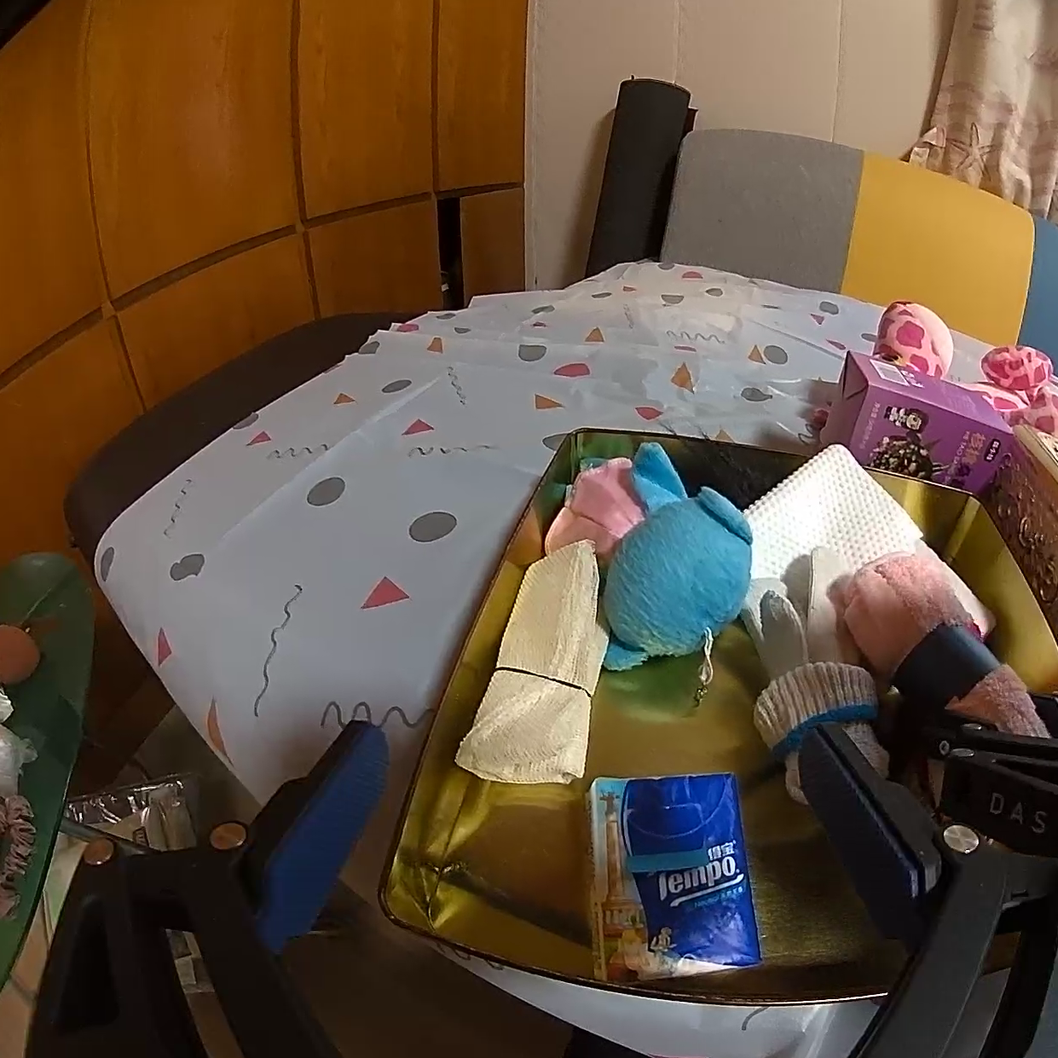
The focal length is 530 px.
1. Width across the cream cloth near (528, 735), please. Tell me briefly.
Roughly 1.8 in.
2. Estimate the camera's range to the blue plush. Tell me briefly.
Close to 8.2 in.
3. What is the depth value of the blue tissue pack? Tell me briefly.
Somewhere near 6.1 in.
